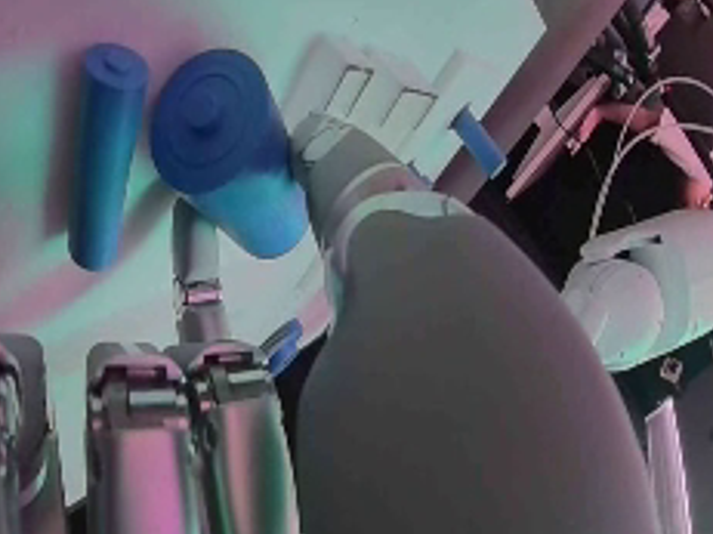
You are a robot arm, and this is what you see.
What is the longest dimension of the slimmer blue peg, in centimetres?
I'd put the slimmer blue peg at 5.0 cm.
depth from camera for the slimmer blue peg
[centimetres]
That's 8.4 cm.
